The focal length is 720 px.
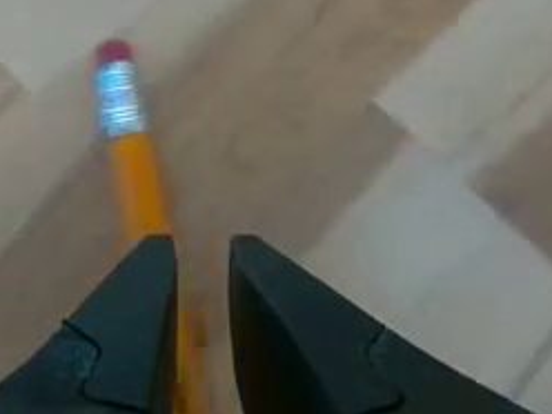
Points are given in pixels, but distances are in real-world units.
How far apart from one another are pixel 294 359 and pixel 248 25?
8.6cm

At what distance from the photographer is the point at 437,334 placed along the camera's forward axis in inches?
5.22

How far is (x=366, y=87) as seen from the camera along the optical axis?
0.144m

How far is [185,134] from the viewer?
0.445ft

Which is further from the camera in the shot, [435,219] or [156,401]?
[435,219]

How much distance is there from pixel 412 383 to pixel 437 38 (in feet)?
0.320

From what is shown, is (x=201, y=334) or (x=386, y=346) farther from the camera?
(x=201, y=334)

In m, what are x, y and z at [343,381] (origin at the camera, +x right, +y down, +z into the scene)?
(0.006, 0.015, 0.067)

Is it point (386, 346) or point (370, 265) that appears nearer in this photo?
point (386, 346)

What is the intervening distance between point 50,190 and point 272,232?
0.041 meters

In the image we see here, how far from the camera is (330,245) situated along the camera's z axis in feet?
0.440

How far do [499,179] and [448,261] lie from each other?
1.9 cm

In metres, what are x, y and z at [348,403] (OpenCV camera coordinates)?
(0.006, 0.017, 0.064)

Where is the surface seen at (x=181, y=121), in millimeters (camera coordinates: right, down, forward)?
(-18, -16, 136)

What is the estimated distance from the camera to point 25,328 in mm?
122

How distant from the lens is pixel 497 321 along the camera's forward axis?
5.31 inches

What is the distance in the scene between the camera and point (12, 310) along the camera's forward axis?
0.122 meters

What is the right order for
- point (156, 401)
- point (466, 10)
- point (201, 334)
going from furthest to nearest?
1. point (466, 10)
2. point (201, 334)
3. point (156, 401)

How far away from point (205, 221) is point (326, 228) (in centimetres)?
2.2

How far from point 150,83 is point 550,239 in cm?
7.8

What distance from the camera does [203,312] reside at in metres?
0.126

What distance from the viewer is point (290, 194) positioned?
0.136 metres

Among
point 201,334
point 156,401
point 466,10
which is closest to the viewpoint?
point 156,401
